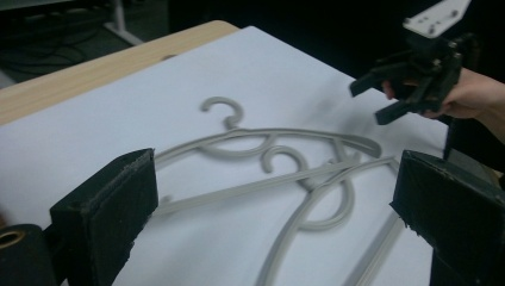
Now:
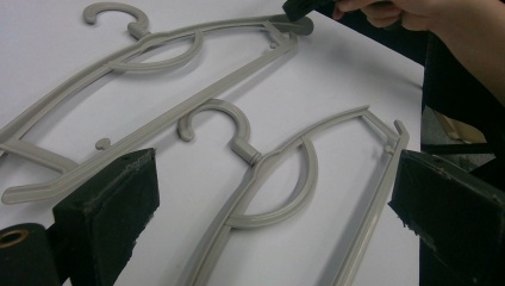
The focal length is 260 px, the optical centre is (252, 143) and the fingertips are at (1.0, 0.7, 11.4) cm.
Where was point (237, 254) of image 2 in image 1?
[299, 247]
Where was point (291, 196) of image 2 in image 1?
[336, 213]
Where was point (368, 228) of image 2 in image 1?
[390, 239]
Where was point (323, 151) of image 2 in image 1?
[359, 187]
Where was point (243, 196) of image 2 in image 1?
[306, 208]
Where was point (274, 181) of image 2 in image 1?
[324, 203]
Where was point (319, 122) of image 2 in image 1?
[357, 165]
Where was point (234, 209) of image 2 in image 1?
[300, 216]
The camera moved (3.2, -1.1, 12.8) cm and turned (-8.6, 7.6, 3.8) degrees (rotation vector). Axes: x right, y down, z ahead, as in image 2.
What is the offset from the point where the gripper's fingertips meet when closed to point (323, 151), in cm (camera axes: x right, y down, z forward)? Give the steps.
Match in image 1: (359, 187)
Lens distortion: small
Without the rotation = (359, 187) rotated by (8.6, -7.6, -3.8) degrees = (321, 141)
Parallax in y = 141 - 151 = -10 px
Pixels from centre = 141 - 143 = -2 px
Depth = (focal length · move down - pixels from centre · move ahead) / parallax = (260 · (-1.1) - (-2) · 12.8) / (-10) = (-286 - (-25.6)) / (-10) = -260.4 / (-10) = 26.0 cm
Right of the camera = (x - centre x) · depth / focal length = (323 - 252) · 26.0 / 260 = 7.1 cm
Down from the camera = (y - centre y) · depth / focal length = (151 - 143) · 26.0 / 260 = 0.8 cm
From the fingertips = (right, down, depth) - fingertips = (7.1, 0.8, 26.0) - (1.0, 0.7, 11.4) = (6.1, 0.1, 14.6) cm
Would the fingertips close on that exact spot? no
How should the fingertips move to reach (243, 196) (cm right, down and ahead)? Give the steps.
Match in image 1: (306, 208)
Lens distortion: small, but there's too little parallax to triangulate reliably
Estimated depth ≈ 20.1 cm
Right of the camera = (x - centre x) · depth / focal length = (243 - 252) · 20.1 / 260 = -0.7 cm
Down from the camera = (y - centre y) · depth / focal length = (196 - 143) · 20.1 / 260 = 4.1 cm
From the fingertips = (right, down, depth) - fingertips = (-0.7, 4.1, 20.1) - (1.0, 0.7, 11.4) = (-1.7, 3.4, 8.7) cm
Would the fingertips close on that exact spot? no
